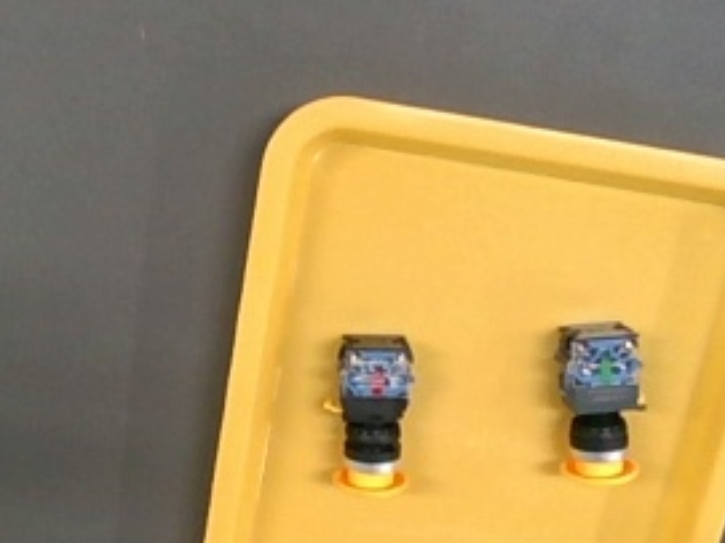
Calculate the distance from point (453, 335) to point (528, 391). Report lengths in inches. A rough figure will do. 2
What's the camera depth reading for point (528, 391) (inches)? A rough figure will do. 22
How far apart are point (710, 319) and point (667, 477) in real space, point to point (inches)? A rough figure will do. 3
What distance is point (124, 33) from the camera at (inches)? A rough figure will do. 20
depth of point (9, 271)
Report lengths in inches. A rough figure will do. 20
